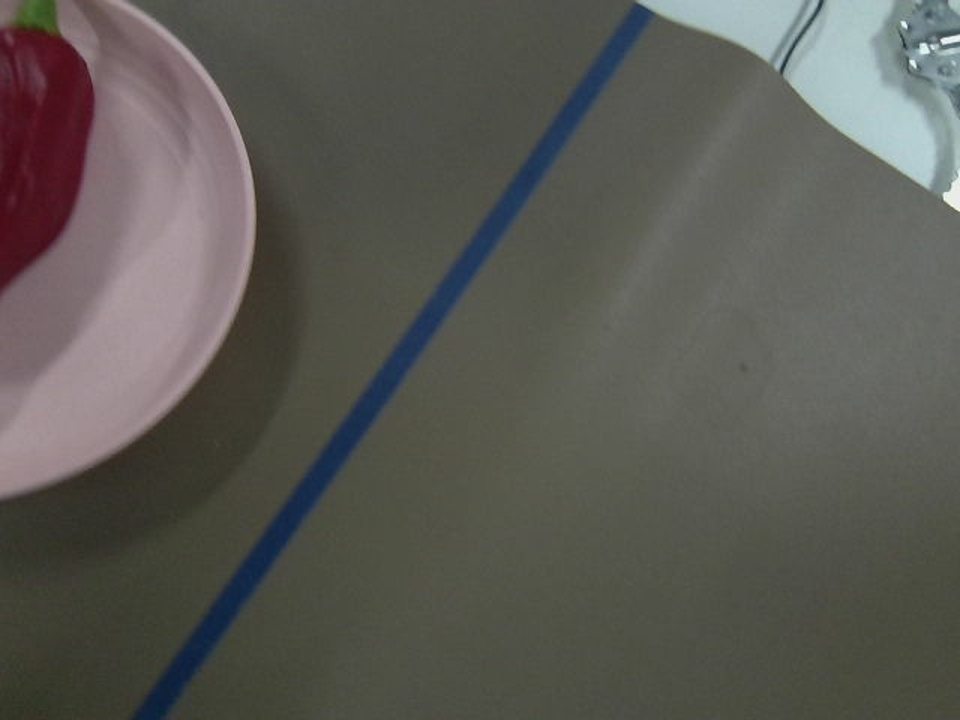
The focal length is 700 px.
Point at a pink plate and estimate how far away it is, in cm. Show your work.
Position in the image: (114, 323)
Opposite edges: (87, 467), (174, 37)
Span in the image = √((174 − 87)² + (467 − 37)²) = 439 px
Physical span ≈ 16.3 cm
Depth = focal length × physical span ÷ span in the image = 700 × 16.3 ÷ 439 = 26.0 cm
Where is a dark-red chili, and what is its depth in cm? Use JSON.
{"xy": [41, 213], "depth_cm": 25.4}
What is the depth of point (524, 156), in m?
0.293
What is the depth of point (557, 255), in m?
0.287
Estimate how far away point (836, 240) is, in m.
0.296
